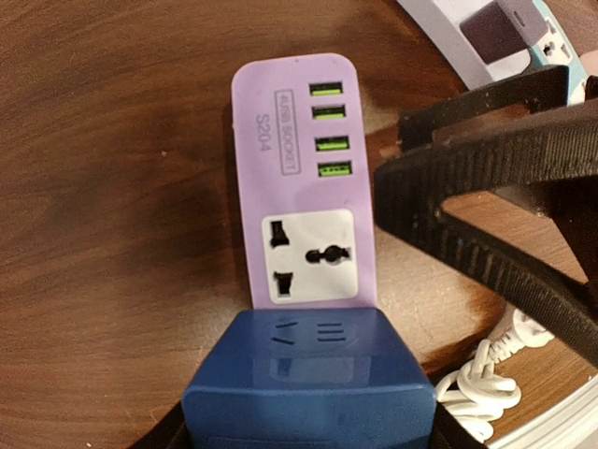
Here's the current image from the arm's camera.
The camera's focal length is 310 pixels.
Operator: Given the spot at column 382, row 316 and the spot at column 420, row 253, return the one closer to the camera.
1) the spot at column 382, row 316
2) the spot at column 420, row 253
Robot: 1
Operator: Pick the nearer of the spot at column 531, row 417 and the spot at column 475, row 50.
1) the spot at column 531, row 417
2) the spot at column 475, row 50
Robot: 2
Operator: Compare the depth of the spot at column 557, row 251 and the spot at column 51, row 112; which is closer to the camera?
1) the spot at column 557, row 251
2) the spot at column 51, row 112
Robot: 2
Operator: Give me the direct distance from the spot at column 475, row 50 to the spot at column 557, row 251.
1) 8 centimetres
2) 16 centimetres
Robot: 2
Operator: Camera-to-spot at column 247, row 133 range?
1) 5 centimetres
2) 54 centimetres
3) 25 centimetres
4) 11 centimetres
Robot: 4
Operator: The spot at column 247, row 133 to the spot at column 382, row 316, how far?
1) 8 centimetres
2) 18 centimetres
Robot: 1
